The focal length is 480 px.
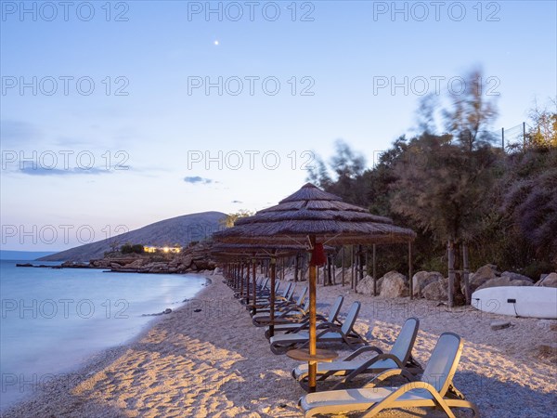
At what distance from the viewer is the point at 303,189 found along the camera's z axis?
22.5ft

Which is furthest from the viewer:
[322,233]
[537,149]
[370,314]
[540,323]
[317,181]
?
[317,181]

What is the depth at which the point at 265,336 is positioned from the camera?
365 inches

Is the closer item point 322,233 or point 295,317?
point 322,233

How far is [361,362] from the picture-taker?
576 centimetres

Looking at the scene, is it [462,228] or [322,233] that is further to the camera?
[462,228]

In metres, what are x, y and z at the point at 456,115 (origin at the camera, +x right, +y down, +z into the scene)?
(4.91, -2.58, 13.16)

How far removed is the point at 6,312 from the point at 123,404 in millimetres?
26534

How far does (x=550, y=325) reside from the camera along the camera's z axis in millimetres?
9086

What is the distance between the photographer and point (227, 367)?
7211 millimetres

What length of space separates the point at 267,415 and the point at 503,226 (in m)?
14.5

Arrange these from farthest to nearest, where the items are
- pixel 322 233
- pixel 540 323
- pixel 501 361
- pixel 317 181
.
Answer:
pixel 317 181 > pixel 540 323 > pixel 501 361 > pixel 322 233

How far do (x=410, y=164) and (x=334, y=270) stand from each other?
1213 cm

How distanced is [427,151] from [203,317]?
7.97 metres

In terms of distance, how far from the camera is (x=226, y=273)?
34.2 m

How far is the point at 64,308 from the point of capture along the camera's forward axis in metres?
28.8

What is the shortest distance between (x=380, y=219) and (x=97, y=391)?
4.68 meters

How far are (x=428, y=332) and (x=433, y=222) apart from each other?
419 cm

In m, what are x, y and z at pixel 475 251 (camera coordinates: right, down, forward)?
(7.17, 1.54, 17.33)

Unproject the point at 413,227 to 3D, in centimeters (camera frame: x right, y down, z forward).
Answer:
(525, 70, 1853)

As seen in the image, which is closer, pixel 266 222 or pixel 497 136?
pixel 266 222

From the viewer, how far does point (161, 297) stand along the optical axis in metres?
30.0

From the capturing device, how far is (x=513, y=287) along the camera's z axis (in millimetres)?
11023
